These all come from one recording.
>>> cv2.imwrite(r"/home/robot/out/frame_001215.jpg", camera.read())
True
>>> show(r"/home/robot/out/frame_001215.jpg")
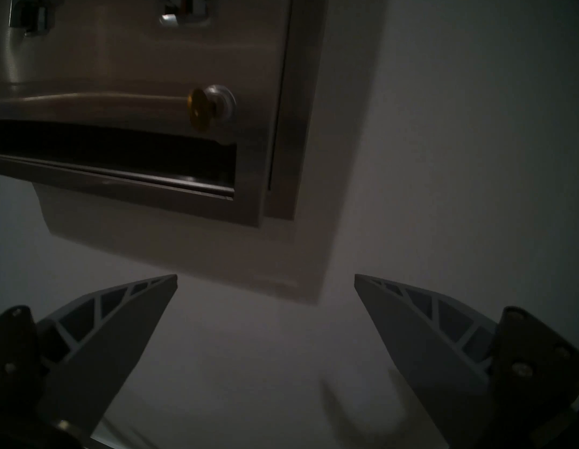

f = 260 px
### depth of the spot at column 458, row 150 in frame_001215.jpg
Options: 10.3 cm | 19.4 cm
19.4 cm

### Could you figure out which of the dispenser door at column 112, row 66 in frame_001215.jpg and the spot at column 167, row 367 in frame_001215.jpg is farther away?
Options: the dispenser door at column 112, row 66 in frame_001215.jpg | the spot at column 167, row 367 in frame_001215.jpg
the spot at column 167, row 367 in frame_001215.jpg

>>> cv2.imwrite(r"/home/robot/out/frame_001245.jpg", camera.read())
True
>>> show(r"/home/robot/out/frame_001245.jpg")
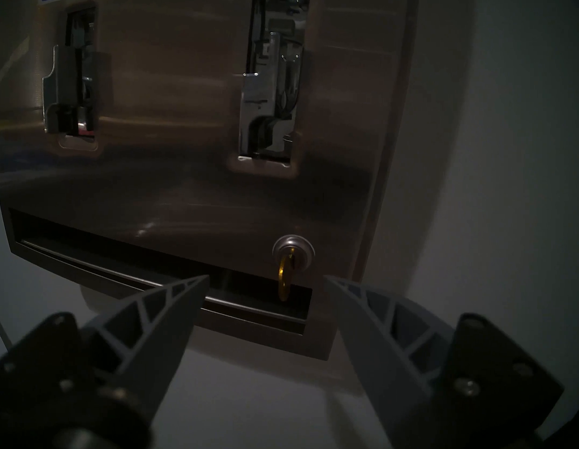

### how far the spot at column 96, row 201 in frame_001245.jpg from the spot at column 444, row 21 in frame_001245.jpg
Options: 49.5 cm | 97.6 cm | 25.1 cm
25.1 cm

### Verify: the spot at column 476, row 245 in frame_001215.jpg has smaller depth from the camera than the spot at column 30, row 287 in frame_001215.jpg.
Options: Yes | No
Yes

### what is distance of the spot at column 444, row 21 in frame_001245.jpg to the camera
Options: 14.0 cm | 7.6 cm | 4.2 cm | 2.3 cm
14.0 cm

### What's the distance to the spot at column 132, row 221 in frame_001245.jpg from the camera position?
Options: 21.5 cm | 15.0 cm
15.0 cm

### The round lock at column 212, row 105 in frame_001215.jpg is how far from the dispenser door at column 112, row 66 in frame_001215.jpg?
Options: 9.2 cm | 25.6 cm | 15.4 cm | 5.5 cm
9.2 cm

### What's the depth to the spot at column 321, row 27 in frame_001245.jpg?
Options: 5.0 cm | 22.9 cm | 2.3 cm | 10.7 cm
10.7 cm

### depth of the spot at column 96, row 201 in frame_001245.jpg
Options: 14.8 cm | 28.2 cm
14.8 cm

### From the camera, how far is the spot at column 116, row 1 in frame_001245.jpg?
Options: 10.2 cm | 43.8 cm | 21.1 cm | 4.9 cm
10.2 cm

